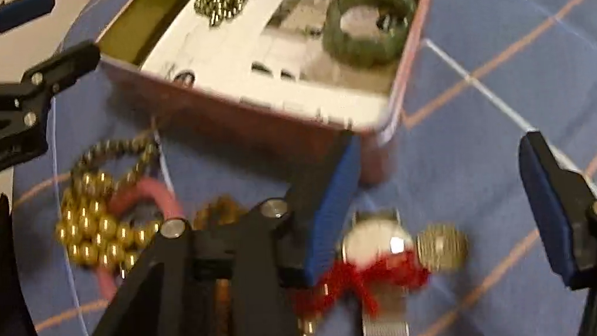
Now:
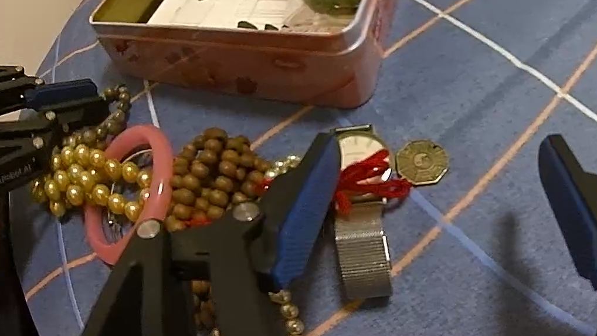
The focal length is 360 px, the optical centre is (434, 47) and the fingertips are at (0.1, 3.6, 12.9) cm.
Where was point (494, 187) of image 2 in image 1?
[510, 274]
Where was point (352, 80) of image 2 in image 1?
[376, 160]
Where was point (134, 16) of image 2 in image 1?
[141, 38]
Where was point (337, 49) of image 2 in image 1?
[368, 140]
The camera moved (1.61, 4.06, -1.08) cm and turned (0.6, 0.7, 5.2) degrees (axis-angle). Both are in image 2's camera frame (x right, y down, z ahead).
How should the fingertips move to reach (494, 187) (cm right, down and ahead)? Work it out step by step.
In image 1: (510, 274)
Lens distortion: too large to triangulate
Estimated depth ≈ 14.7 cm
Right of the camera ≈ 2.6 cm
Down from the camera ≈ 6.1 cm
From the fingertips = (right, down, depth) - fingertips = (2.6, 6.1, 14.7) - (0.1, 3.6, 12.9) = (2.5, 2.5, 1.8) cm
Would closing now pinch that exact spot? no
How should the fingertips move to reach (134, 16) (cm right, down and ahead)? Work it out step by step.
In image 1: (141, 38)
Lens distortion: too large to triangulate
Estimated depth ≈ 20.3 cm
Right of the camera ≈ -23.0 cm
Down from the camera ≈ -2.4 cm
From the fingertips = (right, down, depth) - fingertips = (-23.0, -2.4, 20.3) - (0.1, 3.6, 12.9) = (-23.1, -6.0, 7.4) cm
Would closing now pinch that exact spot? no
